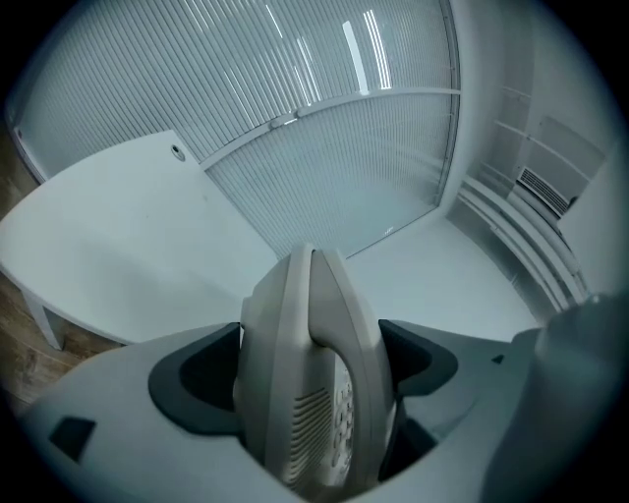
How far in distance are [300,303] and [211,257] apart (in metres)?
0.35

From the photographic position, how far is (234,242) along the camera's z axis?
0.49m

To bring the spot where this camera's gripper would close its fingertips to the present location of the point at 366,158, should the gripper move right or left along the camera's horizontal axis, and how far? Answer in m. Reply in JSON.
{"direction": "right", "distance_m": 0.270}

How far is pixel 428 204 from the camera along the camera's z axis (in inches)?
48.38

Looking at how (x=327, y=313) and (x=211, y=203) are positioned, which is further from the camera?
(x=211, y=203)

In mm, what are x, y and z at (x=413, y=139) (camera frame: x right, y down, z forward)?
(606, -691, 687)

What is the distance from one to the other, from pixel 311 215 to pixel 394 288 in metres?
0.89

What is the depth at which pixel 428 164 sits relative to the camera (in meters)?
0.87

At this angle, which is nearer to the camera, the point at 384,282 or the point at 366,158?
the point at 366,158

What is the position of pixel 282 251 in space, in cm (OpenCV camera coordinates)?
(-21.6, 0.2, 97.3)

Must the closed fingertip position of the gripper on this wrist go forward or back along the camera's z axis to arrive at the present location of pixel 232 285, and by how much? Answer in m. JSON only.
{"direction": "forward", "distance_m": 0.240}

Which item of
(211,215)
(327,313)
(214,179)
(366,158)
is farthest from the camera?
(366,158)

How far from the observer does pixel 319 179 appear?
0.71m

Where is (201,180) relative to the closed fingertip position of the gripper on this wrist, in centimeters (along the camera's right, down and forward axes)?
(-41.2, -30.6, 31.6)

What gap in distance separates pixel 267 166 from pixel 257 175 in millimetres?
59

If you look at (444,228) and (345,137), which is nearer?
(345,137)

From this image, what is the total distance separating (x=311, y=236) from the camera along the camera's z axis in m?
0.97

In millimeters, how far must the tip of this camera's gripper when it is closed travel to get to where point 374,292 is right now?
1153

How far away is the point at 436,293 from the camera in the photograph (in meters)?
1.04

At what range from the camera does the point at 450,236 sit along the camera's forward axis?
1.23m

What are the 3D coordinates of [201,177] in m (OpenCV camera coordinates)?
(-0.412, -0.268, 0.431)

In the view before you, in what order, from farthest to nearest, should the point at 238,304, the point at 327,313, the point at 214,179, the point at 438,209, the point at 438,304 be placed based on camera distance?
the point at 438,209 → the point at 438,304 → the point at 214,179 → the point at 238,304 → the point at 327,313

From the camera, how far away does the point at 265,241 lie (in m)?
0.87

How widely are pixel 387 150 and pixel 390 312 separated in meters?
1.12

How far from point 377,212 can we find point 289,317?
114.0cm

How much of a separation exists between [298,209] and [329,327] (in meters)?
0.79

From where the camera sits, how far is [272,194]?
0.68 meters
